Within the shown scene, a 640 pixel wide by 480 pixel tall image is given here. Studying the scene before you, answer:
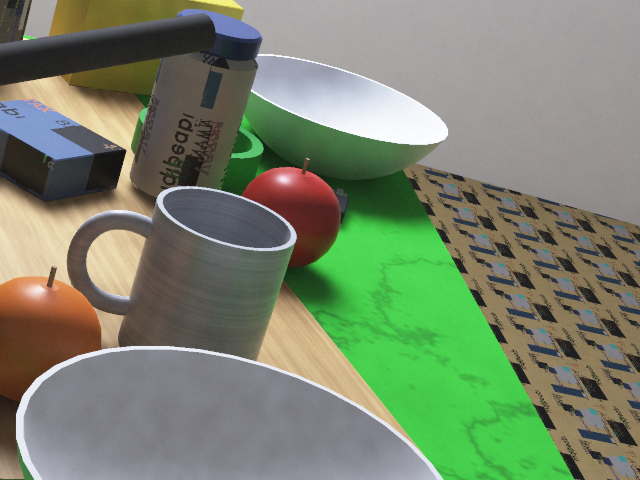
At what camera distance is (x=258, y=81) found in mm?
1165

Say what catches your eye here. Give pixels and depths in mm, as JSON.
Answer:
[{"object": "box", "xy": [54, 153], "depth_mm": 886}, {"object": "jar", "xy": [197, 111], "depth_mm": 912}]

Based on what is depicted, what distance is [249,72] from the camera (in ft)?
3.010

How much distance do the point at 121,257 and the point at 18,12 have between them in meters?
0.293

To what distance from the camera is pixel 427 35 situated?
4180 mm

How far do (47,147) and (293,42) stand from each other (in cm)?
331.6

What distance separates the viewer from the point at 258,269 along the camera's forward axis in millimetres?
709

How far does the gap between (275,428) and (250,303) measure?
83 millimetres

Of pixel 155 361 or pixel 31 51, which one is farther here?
pixel 31 51

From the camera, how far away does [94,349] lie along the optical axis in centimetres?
65.5

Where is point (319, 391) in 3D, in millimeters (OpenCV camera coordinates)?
(0, 69, 656)

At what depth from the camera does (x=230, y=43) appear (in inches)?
35.43

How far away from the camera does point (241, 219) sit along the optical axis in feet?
2.516

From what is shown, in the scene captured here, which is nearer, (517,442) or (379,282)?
(517,442)

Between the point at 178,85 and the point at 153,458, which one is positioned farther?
the point at 178,85

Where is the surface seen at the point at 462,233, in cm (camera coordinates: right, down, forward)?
(38.4, -1.8, 386.4)

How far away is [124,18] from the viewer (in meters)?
1.108

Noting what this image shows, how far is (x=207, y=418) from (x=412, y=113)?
1.887 ft
